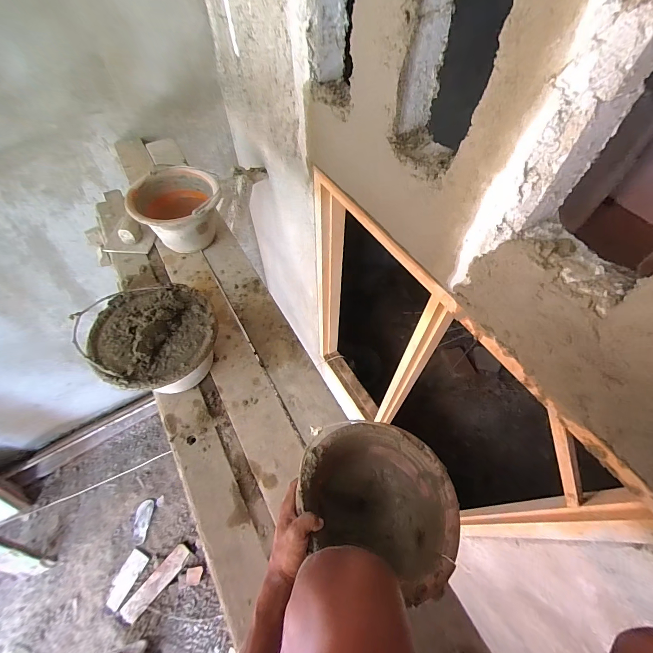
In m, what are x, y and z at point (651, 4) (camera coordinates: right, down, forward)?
(0.309, -0.307, 0.307)

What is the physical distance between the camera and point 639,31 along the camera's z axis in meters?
0.321

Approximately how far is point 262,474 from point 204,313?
36.3 cm

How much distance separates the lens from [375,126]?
694mm

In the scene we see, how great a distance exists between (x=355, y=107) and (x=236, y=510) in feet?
2.968

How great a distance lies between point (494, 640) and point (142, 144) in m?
2.792

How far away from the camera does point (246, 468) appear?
0.688 metres

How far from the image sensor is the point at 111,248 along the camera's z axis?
1071 mm

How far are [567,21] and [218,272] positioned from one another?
87.5 cm

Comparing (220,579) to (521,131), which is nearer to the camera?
(521,131)

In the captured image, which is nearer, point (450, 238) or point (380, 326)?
point (450, 238)

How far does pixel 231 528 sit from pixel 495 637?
5.248ft

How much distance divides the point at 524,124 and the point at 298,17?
66.1 cm

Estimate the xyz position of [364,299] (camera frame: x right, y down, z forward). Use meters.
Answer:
(0.279, -0.198, 2.350)

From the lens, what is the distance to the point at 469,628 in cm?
54.2

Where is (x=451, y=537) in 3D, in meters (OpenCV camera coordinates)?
(0.191, 0.321, 0.491)

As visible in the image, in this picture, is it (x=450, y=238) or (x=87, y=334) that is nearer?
(x=450, y=238)

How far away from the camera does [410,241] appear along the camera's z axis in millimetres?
772

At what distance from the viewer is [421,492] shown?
0.569 m

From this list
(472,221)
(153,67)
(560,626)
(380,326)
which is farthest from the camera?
(380,326)

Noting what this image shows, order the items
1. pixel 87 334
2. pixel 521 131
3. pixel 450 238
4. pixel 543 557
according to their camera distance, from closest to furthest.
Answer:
1. pixel 521 131
2. pixel 450 238
3. pixel 87 334
4. pixel 543 557

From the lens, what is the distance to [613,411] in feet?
1.685

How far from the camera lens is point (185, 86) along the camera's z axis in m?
1.472
